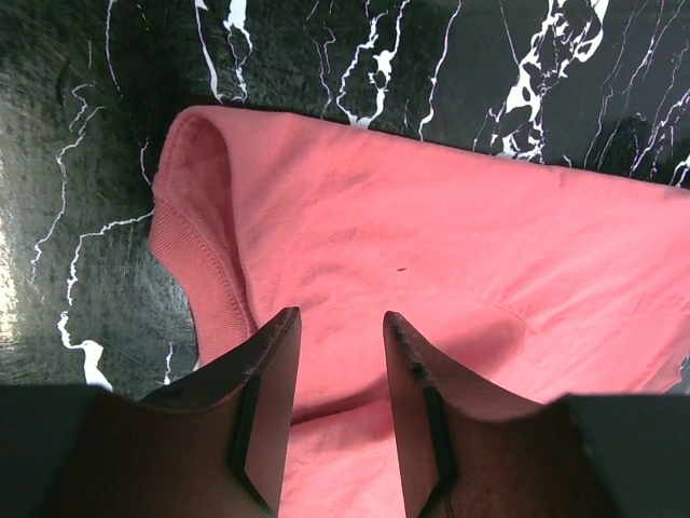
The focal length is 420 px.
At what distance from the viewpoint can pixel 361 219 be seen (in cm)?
20.4

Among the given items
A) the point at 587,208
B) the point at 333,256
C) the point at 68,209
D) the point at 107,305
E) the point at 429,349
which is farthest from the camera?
the point at 587,208

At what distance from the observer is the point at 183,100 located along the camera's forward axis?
151 millimetres

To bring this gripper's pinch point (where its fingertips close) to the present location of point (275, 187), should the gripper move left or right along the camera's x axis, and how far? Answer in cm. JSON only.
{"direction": "left", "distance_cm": 2.7}

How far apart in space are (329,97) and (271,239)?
0.212 ft

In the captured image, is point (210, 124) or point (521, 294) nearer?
point (210, 124)

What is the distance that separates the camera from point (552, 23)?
0.21 metres

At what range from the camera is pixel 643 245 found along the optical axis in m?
0.36

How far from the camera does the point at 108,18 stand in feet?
0.43

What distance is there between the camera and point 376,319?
239 mm

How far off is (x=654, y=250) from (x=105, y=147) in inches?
17.04

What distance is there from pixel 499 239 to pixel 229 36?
0.19 m

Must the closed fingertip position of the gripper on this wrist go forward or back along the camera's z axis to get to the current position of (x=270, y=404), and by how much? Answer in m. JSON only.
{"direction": "back", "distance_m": 0.057}

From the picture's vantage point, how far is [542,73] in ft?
0.74

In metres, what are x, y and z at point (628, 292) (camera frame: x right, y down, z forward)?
(0.264, 0.028, 0.390)

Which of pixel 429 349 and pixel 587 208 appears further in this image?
pixel 587 208

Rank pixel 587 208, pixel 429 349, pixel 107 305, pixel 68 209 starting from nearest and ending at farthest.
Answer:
pixel 429 349 → pixel 68 209 → pixel 107 305 → pixel 587 208

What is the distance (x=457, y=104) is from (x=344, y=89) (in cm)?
6.4

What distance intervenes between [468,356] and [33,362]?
0.24 metres

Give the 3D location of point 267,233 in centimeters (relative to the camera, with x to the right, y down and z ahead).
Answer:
(-3.4, -1.3, 18.1)

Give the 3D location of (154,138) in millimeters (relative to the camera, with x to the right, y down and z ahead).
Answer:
(-70, -45, 152)

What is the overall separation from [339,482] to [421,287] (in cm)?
16.3

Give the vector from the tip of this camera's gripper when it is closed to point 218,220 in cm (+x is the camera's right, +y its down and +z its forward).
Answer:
(-5.1, -3.7, 2.5)

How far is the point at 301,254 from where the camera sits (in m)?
0.19

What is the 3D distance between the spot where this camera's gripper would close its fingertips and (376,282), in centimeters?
8.0

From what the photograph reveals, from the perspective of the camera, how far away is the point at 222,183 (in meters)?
0.17
